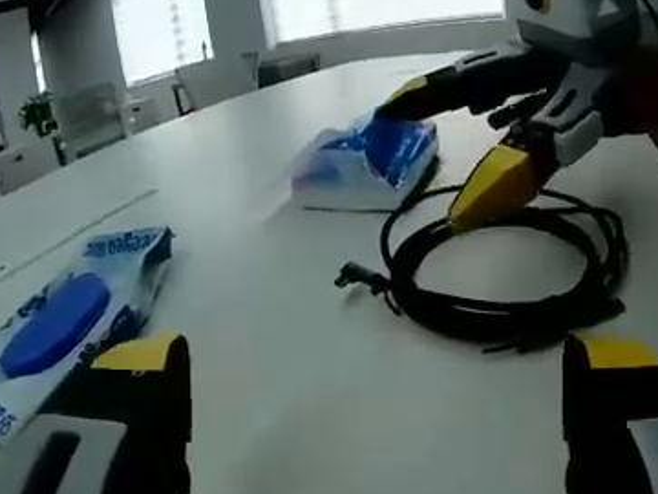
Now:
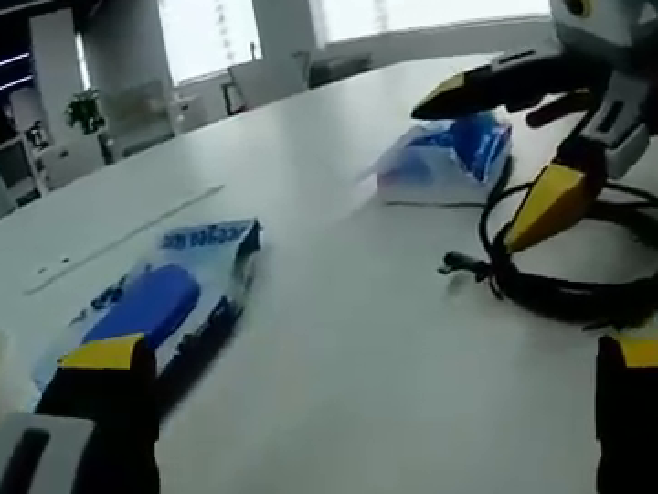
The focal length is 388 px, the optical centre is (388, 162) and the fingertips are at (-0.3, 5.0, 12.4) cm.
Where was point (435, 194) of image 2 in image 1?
[349, 199]
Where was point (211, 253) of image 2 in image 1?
[125, 261]
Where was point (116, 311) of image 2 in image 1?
[37, 319]
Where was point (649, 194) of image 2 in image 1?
[577, 199]
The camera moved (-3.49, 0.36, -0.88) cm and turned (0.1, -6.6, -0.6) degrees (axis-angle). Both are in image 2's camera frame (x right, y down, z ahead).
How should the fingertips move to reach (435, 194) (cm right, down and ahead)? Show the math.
In image 1: (349, 199)
Lens distortion: small
Corrected for the turn = (349, 199) rotated by (-0.1, 6.6, 0.6) degrees = (393, 199)
Parallax in x = 393 - 435 = -42 px
Pixels from centre = 393 - 388 = 5 px
Depth = (focal length * move right - pixels from centre * move ahead) / parallax = (388 * (-3.49) - 5 * (-0.88)) / (-42) = (-1354.12 - (-4.4)) / (-42) = -1349.72 / (-42) = 32.1 cm
Right of the camera = (x - centre x) * depth / focal length = (435 - 388) * 32.1 / 388 = 3.9 cm
Down from the camera = (y - centre y) * depth / focal length = (194 - 162) * 32.1 / 388 = 2.6 cm
From the fingertips = (right, down, depth) - fingertips = (3.9, 2.6, 32.1) - (-0.3, 5.0, 12.4) = (4.2, -2.4, 19.7) cm
If I closed now, would that point be between the fingertips? no
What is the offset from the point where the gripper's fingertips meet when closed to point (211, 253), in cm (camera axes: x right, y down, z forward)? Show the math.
In image 1: (125, 261)
Lens distortion: too large to triangulate
Estimated depth ≈ 26.4 cm
Right of the camera ≈ -13.3 cm
Down from the camera ≈ 6.8 cm
From the fingertips = (right, down, depth) - fingertips = (-13.3, 6.8, 26.4) - (-0.3, 5.0, 12.4) = (-13.0, 1.8, 14.0) cm
If I closed now, would that point be between the fingertips? no
